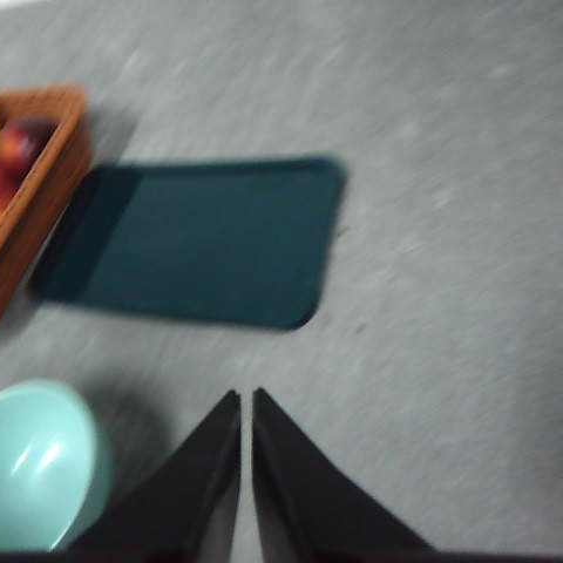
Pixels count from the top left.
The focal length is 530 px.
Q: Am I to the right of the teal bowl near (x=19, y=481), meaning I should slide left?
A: yes
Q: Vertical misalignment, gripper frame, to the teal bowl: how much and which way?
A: down by 0.193 meters
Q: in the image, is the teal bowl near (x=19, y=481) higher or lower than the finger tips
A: lower
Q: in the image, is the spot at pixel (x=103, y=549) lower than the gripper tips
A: yes
